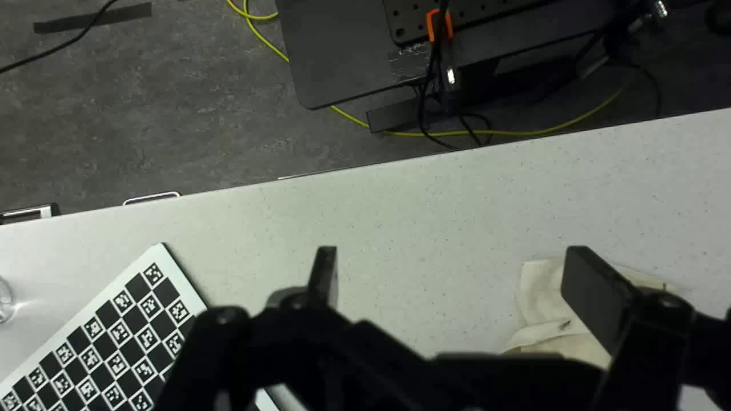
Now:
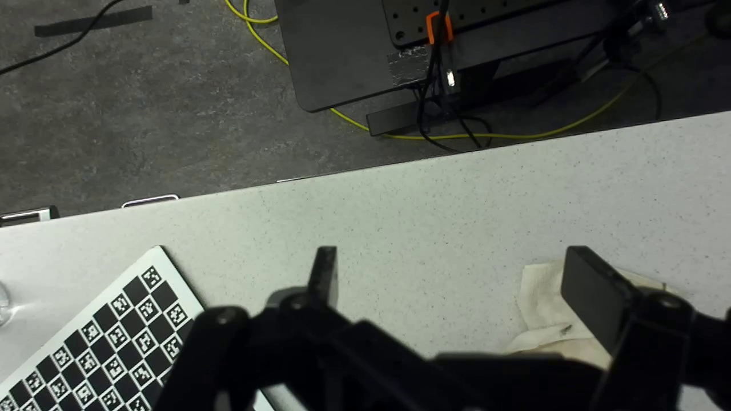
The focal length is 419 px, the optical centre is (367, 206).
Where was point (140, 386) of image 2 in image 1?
[143, 381]
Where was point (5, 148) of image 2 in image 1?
[6, 145]
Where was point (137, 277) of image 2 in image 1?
[139, 274]
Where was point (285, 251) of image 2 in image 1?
[286, 248]
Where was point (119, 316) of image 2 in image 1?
[121, 313]
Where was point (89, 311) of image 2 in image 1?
[92, 308]
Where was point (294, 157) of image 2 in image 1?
[295, 154]
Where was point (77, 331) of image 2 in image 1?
[80, 327]
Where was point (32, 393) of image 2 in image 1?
[35, 388]
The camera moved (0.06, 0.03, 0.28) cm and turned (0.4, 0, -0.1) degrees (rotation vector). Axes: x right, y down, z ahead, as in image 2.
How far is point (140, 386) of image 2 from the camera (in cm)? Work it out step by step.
In image 1: (143, 381)
Lens distortion: small
Corrected for the turn = (143, 381) rotated by (-0.4, 0, 0.1) degrees = (142, 384)
Parallax in x = 142 - 140 = 2 px, too small to triangulate
Depth: about 55.0 cm
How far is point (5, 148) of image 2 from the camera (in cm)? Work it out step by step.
In image 1: (6, 145)
Lens distortion: small
Corrected for the turn = (6, 145) rotated by (-0.4, 0, 0.1) degrees = (6, 147)
Parallax in x = 6 - 5 = 1 px, too small to triangulate
Depth: about 168.6 cm
